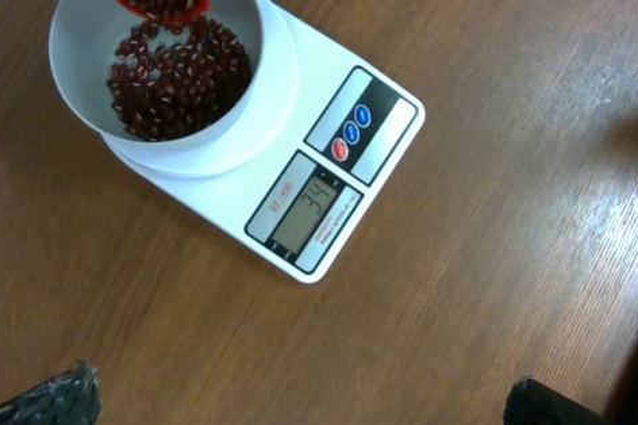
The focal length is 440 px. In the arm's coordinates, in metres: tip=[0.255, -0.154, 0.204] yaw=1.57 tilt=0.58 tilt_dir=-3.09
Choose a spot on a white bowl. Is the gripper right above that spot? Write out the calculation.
White bowl: at (93, 22)
Spot straight below the gripper: (316, 331)
Error right in the picture ≈ -0.136 m
Error up in the picture ≈ 0.187 m
Picture right, in the arm's axes = (cos(yaw), sin(yaw)) = (cos(1.57), sin(1.57)) = (0.001, 1.000)
Picture up, in the arm's axes = (-sin(yaw), cos(yaw)) = (-1.000, 0.001)
Move = error right × picture right + error up × picture up = -0.136 × (0.001, 1.000) + 0.187 × (-1.000, 0.001) = (-0.187, -0.136) m
Goal = tip + move = (0.255, -0.154) + (-0.187, -0.136) = (0.068, -0.290) m
Length of the move = √((-0.187)² + (-0.136)²) = 0.231 m
Lined up (within 0.02 m)? 0.231 ≥ 0.02, so no
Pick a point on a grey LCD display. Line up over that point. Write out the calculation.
Grey LCD display: at (318, 195)
Spot straight below the gripper: (316, 331)
Error right in the picture ≈ 0.001 m
Error up in the picture ≈ 0.093 m
Picture right, in the arm's axes = (cos(yaw), sin(yaw)) = (cos(1.57), sin(1.57)) = (0.001, 1.000)
Picture up, in the arm's axes = (-sin(yaw), cos(yaw)) = (-1.000, 0.001)
Move = error right × picture right + error up × picture up = 0.001 × (0.001, 1.000) + 0.093 × (-1.000, 0.001) = (-0.093, 0.001) m
Goal = tip + move = (0.255, -0.154) + (-0.093, 0.001) = (0.162, -0.153) m
Length of the move = √((-0.093)² + 0.001²) = 0.093 m
Lined up before the move (within 0.02 m)? 0.093 ≥ 0.02, so no
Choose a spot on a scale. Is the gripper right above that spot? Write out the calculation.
Scale: at (283, 182)
Spot straight below the gripper: (316, 331)
Error right in the picture ≈ -0.023 m
Error up in the picture ≈ 0.101 m
Picture right, in the arm's axes = (cos(yaw), sin(yaw)) = (cos(1.57), sin(1.57)) = (0.001, 1.000)
Picture up, in the arm's axes = (-sin(yaw), cos(yaw)) = (-1.000, 0.001)
Move = error right × picture right + error up × picture up = -0.023 × (0.001, 1.000) + 0.101 × (-1.000, 0.001) = (-0.101, -0.023) m
Goal = tip + move = (0.255, -0.154) + (-0.101, -0.023) = (0.154, -0.177) m
Length of the move = √((-0.101)² + (-0.023)²) = 0.104 m
Lined up (within 0.02 m)? 0.104 ≥ 0.02, so no
